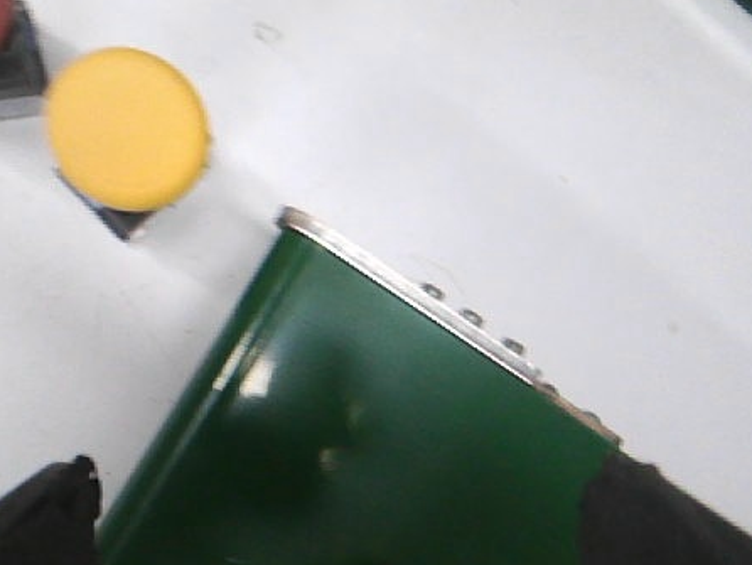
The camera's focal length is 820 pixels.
What would you say the width of the yellow button seen at <127, 118> is (m)? Return JSON.
Answer:
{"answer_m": 0.037}
What depth would a depth sensor at the camera report for the yellow button seen at <127, 118> (m)? Return JSON.
Answer:
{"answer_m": 0.200}
